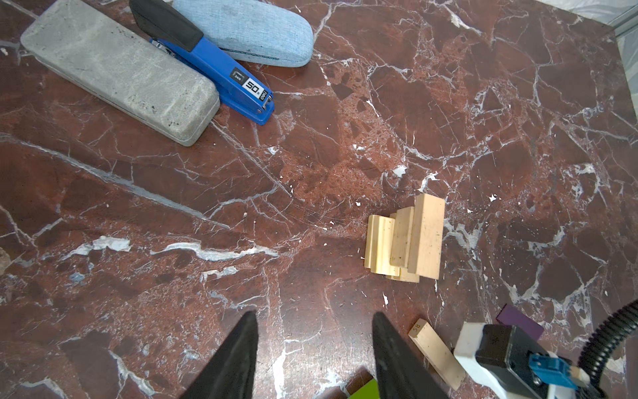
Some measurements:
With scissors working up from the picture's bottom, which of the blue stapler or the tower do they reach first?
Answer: The tower.
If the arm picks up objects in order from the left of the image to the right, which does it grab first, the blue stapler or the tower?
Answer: The blue stapler.
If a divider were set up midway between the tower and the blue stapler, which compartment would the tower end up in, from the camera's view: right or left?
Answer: Right.
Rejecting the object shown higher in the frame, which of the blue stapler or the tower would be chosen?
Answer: The tower.
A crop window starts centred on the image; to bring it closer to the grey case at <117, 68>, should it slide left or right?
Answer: Left.
